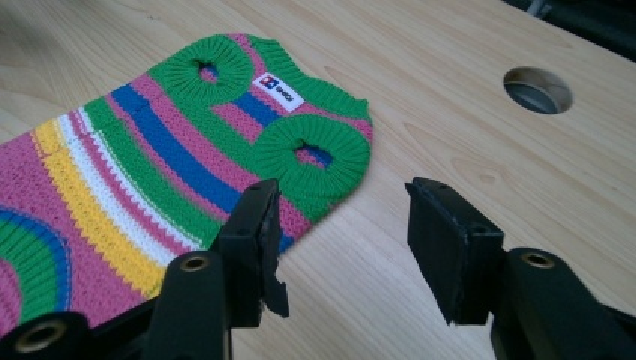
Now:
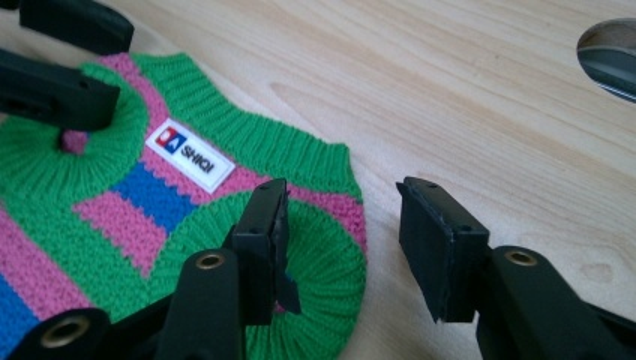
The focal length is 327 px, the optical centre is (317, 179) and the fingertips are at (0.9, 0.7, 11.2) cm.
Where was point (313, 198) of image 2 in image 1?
[346, 121]
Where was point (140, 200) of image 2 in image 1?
[248, 109]
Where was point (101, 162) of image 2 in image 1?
[225, 88]
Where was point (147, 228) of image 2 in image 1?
[252, 123]
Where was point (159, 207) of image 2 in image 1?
[260, 114]
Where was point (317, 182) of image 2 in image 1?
[350, 113]
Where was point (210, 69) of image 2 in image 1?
[289, 52]
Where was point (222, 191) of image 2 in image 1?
[296, 112]
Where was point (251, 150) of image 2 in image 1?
[314, 95]
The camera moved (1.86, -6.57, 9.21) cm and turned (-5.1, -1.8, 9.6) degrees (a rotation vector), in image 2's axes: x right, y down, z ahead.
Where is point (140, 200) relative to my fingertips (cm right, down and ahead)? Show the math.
In image 1: (248, 109)
Lens distortion: small
Corrected for the turn = (248, 109) rotated by (5.1, 1.8, -9.6) degrees = (244, 91)
Disparity in y = 91 - 200 = -109 px
Pixels from centre = 91 - 179 = -88 px
Depth = (focal length × move down - pixels from centre × move ahead) / disparity = (327 × (-6.57) - (-88) × 9.21) / (-109) = (-2148.39 - (-810.48)) / (-109) = -1337.91 / (-109) = 12.3 cm
Right of the camera = (x - centre x) × depth / focal length = (140 - 317) × 12.3 / 327 = -6.7 cm
Down from the camera = (y - centre y) × depth / focal length = (200 - 179) × 12.3 / 327 = 0.8 cm
Offset = (right, down, depth) - fingertips = (-6.7, 0.8, 12.3) - (0.9, 0.7, 11.2) = (-7.6, 0.1, 1.1) cm
Would closing now pinch that exact spot? no
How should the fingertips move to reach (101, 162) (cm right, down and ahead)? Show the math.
In image 1: (225, 88)
Lens distortion: small
Corrected for the turn = (225, 88) rotated by (5.1, 1.8, -9.6) degrees = (217, 73)
Disparity in x = 217 - 101 = 116 px
Pixels from centre = 217 - 317 = -100 px
Depth = (focal length × move right - pixels from centre × move ahead) / disparity = (327 × 1.86 - (-100) × 9.21) / 116 = (608.22 - (-921)) / 116 = 1529.22 / 116 = 13.2 cm
Right of the camera = (x - centre x) × depth / focal length = (101 - 317) × 13.2 / 327 = -8.7 cm
Down from the camera = (y - centre y) × depth / focal length = (162 - 179) × 13.2 / 327 = -0.7 cm
Offset = (right, down, depth) - fingertips = (-8.7, -0.7, 13.2) - (0.9, 0.7, 11.2) = (-9.6, -1.4, 2.0) cm
Would closing now pinch that exact spot? no
